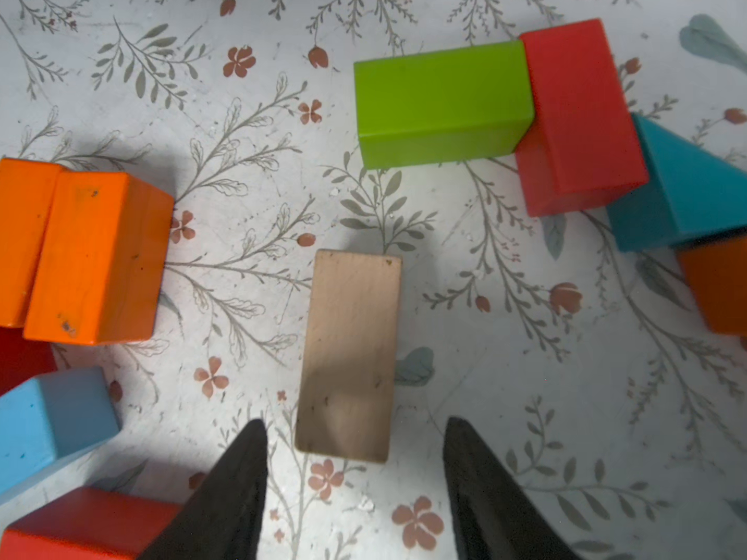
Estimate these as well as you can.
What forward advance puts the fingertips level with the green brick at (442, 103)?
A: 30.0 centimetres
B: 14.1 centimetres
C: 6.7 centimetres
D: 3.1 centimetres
C
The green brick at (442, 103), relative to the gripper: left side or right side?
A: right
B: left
A
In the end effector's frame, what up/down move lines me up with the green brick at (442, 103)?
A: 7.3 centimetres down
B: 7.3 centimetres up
B
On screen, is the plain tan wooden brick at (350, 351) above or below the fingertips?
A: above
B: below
A
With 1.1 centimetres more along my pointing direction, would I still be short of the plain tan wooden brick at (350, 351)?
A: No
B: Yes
B
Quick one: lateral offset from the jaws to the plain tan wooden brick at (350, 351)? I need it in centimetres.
0.4 centimetres to the left
